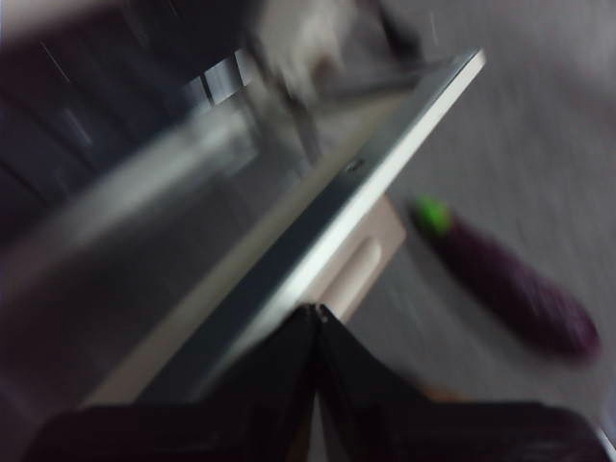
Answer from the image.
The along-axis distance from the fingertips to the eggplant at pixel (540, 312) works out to 17 centimetres.
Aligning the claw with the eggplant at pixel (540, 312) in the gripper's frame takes 16 centimetres to the right and 9 centimetres down.
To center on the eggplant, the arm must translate right.
